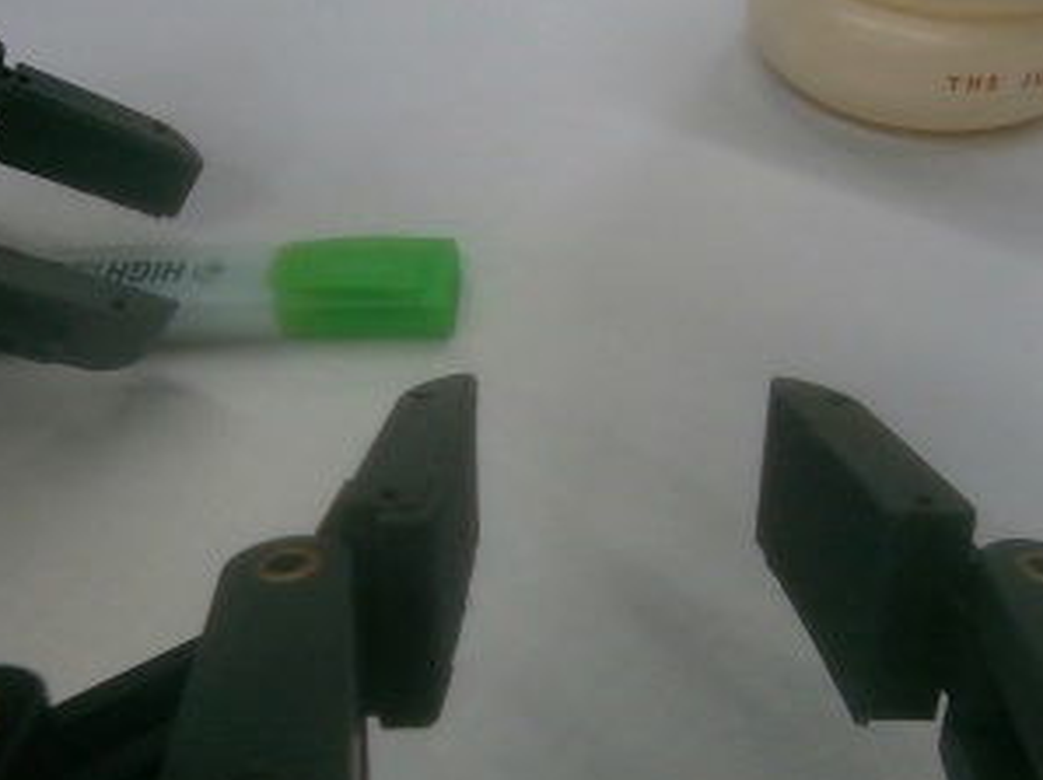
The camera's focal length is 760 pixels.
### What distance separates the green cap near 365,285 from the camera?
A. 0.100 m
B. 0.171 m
B

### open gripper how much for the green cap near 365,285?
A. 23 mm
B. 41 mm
A

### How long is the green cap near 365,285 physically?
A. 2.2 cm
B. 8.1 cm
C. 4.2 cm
C

